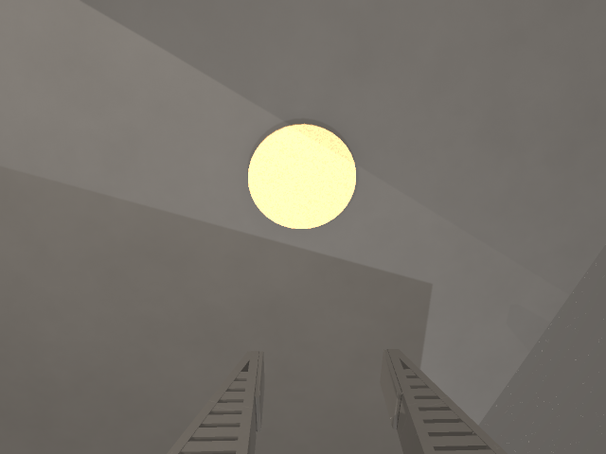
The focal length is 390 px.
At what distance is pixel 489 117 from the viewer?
0.320 metres

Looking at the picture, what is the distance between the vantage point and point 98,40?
0.925 feet

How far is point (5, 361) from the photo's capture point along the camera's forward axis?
1.291ft

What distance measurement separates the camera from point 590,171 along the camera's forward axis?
34.4cm

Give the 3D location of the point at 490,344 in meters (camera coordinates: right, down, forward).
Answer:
(0.202, 0.127, 0.418)

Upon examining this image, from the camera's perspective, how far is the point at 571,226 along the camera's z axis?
0.365 meters

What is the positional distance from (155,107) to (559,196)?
0.357m

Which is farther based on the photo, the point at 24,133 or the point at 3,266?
the point at 3,266

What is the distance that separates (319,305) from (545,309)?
0.237 m

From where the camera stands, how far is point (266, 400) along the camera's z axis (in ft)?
1.425

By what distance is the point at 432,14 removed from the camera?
0.287 meters

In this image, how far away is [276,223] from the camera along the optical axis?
348 mm

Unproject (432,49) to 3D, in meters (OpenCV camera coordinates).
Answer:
(0.099, -0.136, 0.296)

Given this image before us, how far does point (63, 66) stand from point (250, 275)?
0.734 feet

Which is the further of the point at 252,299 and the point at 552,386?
the point at 552,386

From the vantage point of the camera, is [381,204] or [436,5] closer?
[436,5]
